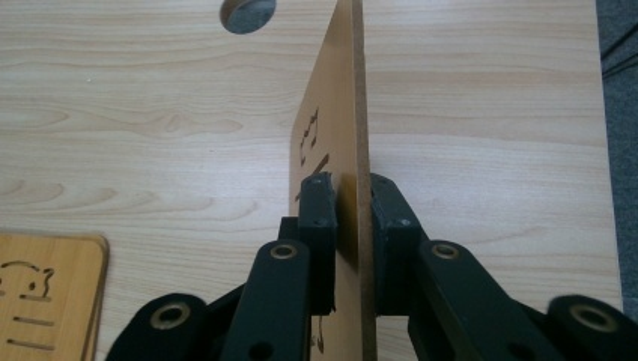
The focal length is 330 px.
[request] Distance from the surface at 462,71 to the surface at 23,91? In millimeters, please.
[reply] The distance from the surface at 23,91 to the surface at 462,71 is 375 millimeters.
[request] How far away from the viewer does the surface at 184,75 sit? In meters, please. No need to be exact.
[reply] The surface at 184,75 appears at a camera distance of 0.27 meters.
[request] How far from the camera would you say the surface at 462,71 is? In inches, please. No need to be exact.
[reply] The estimated depth of the surface at 462,71 from the camera is 9 inches.
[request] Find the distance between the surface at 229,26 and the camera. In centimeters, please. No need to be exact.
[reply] Measured from the camera, the surface at 229,26 is 28 centimeters away.
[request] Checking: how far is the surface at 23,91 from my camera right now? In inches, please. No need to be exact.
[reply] From where the picture was taken, the surface at 23,91 is about 12 inches away.
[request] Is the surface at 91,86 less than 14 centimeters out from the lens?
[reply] No
